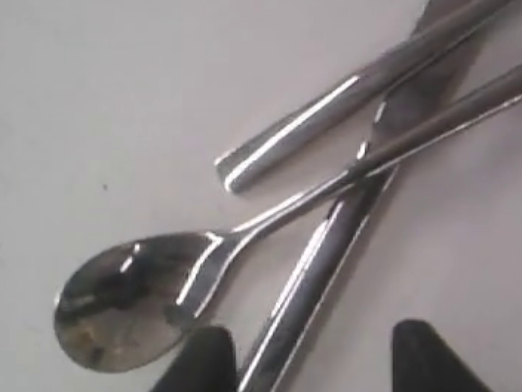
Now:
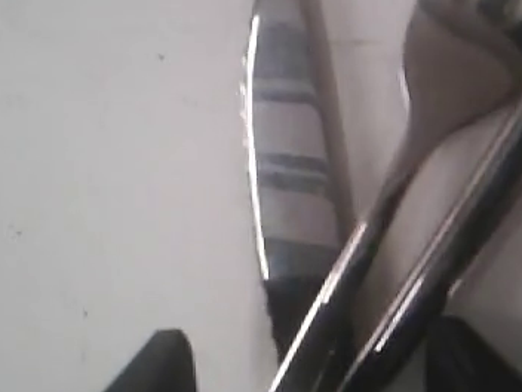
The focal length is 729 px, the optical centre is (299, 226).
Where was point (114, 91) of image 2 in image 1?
out of view
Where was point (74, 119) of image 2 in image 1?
out of view
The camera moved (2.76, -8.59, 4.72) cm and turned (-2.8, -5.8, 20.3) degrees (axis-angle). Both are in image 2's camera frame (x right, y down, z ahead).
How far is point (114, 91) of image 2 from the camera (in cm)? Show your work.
Same point in image 1: out of view, so can't triangulate
Depth ≈ 14.4 cm
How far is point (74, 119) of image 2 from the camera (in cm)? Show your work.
Same point in image 1: out of view, so can't triangulate
Depth ≈ 14.7 cm
